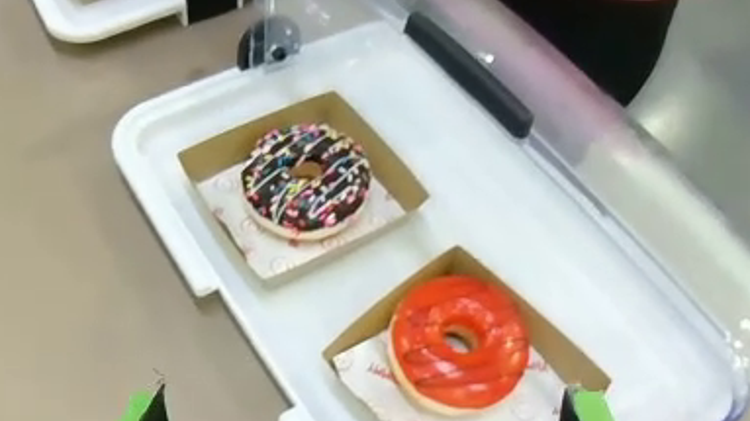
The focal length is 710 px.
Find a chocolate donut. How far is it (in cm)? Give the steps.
Pixel: (306, 175)
Edges: (251, 153), (358, 211)
Size in the image = √((358 - 251)² + (211 - 153)²) = 122 px
Physical size ≈ 9.0 cm
Distance from the camera = focal length × physical size / size in the image = 710 × 9.0 / 122 = 52.4 cm
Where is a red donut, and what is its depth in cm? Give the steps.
Pixel: (463, 312)
Edges: (390, 345), (529, 345)
Size in the image = 529 - 390 = 139 px
Physical size ≈ 8.9 cm
Distance from the camera = focal length × physical size / size in the image = 710 × 8.9 / 139 = 45.5 cm
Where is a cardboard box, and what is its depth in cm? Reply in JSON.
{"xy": [224, 151], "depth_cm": 53.1}
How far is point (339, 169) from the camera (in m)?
0.507
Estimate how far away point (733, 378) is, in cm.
28.2
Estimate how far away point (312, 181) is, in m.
0.509
